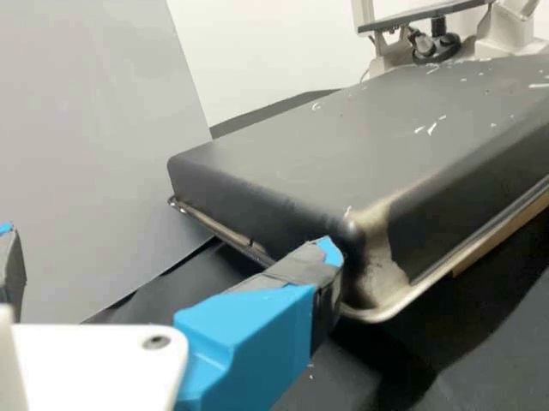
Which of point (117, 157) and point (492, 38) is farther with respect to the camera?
point (492, 38)

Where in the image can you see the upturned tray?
[385, 153]

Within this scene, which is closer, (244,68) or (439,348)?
(439,348)

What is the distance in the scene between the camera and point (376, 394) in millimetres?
218

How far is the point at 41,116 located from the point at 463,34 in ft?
1.919

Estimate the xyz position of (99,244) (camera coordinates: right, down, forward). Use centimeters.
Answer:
(-16.3, 3.5, 36.4)

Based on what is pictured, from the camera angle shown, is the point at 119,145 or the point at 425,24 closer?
the point at 119,145

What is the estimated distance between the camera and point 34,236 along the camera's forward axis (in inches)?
12.94

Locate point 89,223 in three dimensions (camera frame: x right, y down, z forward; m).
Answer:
(-0.168, 0.015, 0.356)

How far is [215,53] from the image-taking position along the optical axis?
112.8cm

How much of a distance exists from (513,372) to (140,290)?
0.314 m

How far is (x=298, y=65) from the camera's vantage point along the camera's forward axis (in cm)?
122.8

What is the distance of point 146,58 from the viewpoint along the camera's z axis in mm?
374

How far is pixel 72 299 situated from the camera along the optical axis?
35.3cm

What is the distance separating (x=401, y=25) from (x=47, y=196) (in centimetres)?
53.0

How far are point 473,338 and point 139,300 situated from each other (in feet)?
0.922

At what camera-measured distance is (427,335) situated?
0.245 meters

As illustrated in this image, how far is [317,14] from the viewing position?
1120mm
